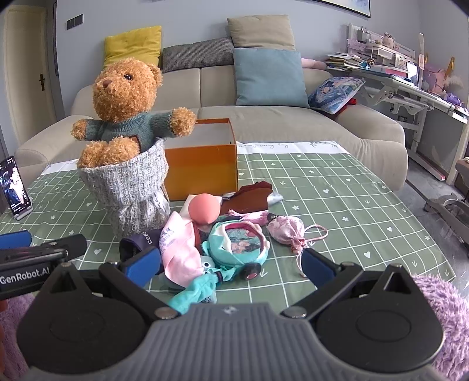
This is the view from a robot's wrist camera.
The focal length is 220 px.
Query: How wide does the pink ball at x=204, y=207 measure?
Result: 2.0 inches
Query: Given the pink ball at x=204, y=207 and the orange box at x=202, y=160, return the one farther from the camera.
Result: The orange box
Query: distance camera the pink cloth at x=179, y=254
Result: 10.7 inches
